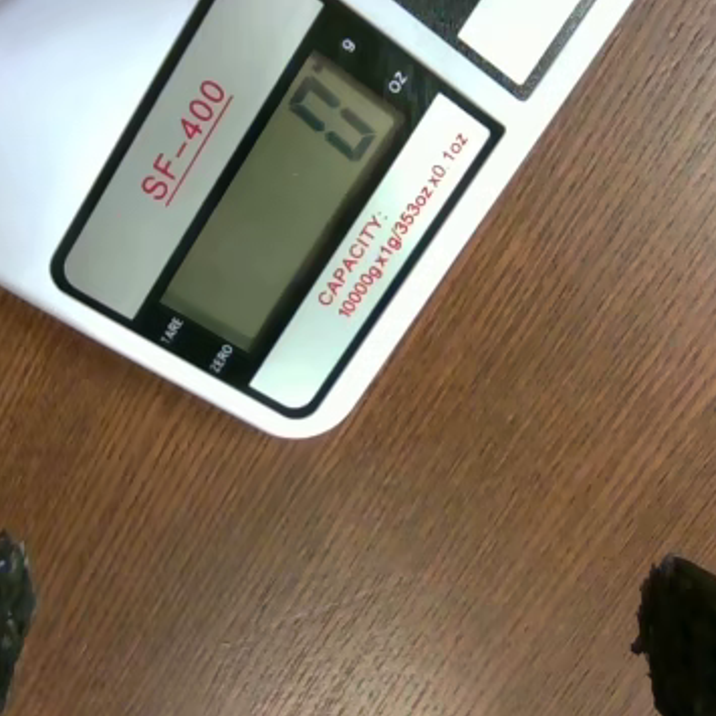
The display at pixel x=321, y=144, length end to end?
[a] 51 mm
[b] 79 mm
a
